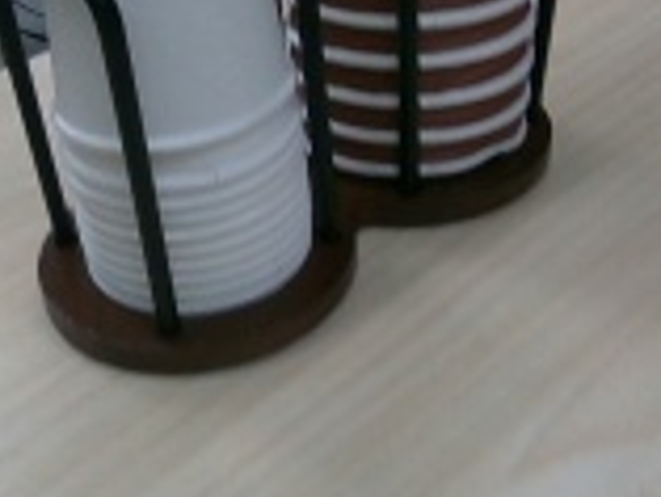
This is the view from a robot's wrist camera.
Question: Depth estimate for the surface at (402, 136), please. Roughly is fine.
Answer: Approx. 12 in.

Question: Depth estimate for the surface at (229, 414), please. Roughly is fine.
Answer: Approx. 10 in.

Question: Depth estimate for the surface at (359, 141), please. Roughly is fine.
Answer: Approx. 13 in.

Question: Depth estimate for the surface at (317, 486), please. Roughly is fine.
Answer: Approx. 9 in.

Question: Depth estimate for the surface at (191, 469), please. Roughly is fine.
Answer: Approx. 10 in.

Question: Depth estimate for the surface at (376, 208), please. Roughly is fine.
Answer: Approx. 13 in.

